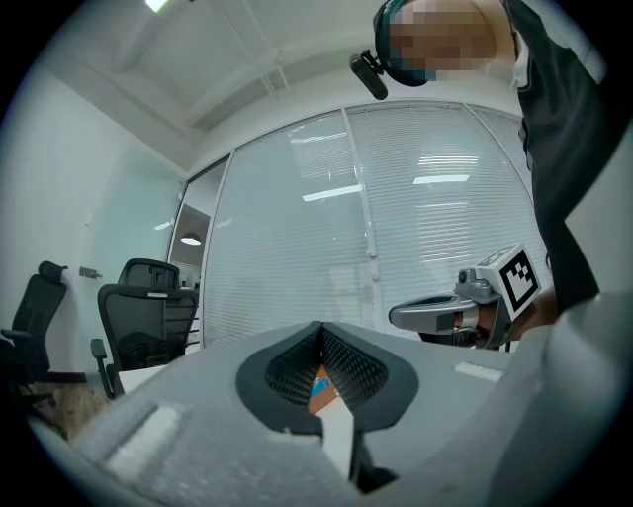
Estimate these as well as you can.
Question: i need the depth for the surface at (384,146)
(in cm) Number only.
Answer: 76.4

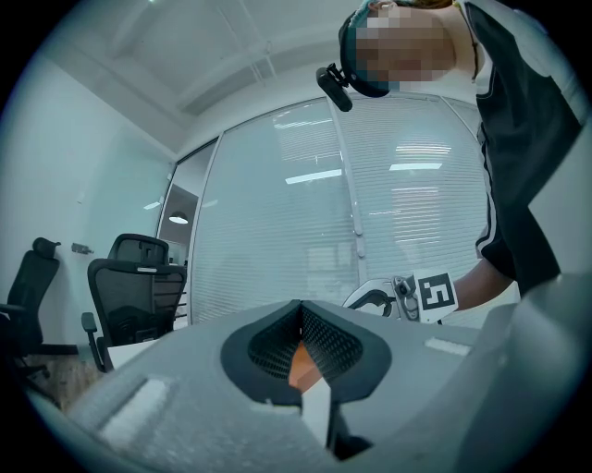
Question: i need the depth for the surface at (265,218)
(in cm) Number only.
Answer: 79.2

